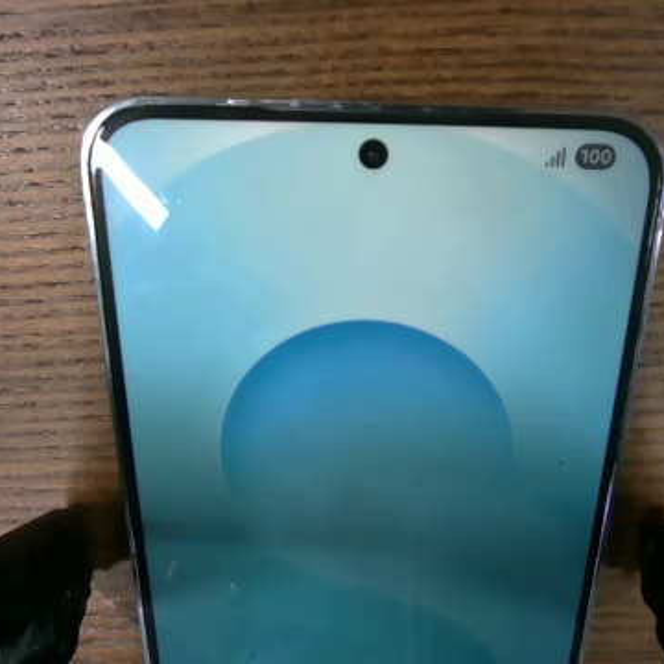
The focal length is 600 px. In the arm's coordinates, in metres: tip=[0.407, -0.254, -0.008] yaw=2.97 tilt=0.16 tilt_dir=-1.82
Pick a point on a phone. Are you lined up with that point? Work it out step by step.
Phone: at (375, 264)
Going straight down, the gripper lands at: (373, 545)
Gap right in the picture ≈ 0.000 m
Gap up in the picture ≈ 0.047 m
Picture right, in the arm's axes = (cos(yaw), sin(yaw)) = (cos(2.97), sin(2.97)) = (-0.985, 0.171)
Picture up, in the arm's axes = (-sin(yaw), cos(yaw)) = (-0.171, -0.985)
Move = gap right × picture right + gap up × picture up = 0.000 × (-0.985, 0.171) + 0.047 × (-0.171, -0.985) = (-0.008, -0.046) m
Target = tip + move = (0.407, -0.254) + (-0.008, -0.046) = (0.399, -0.300) m
Distance to move = √((-0.008)² + (-0.046)²) = 0.047 m
Lined up (within 0.02 m)? 0.047 ≥ 0.02, so no
